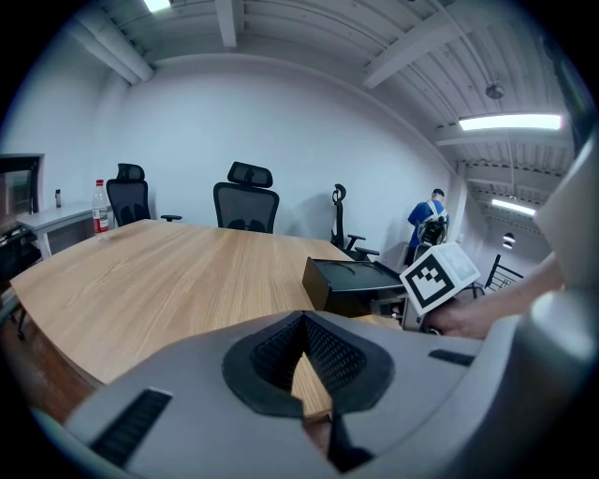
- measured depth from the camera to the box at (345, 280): 11.5 inches
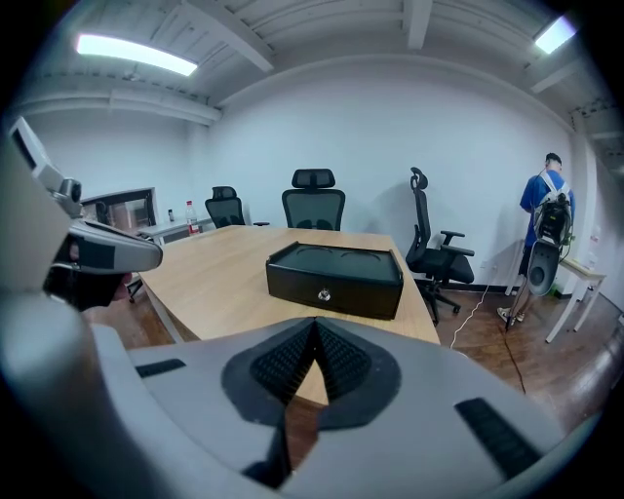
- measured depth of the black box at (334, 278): 9.3 inches
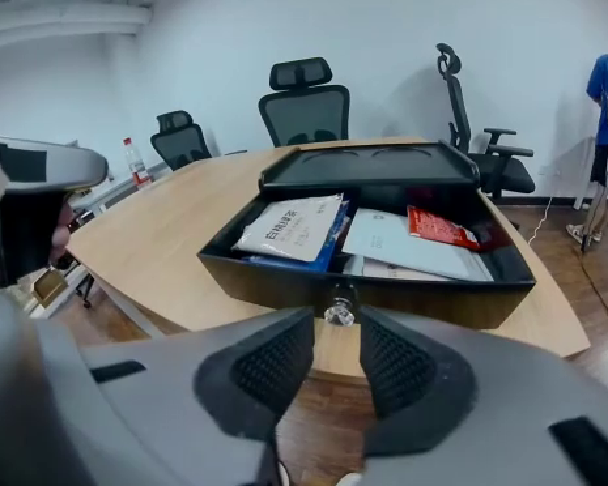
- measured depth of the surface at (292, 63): 33.2 inches
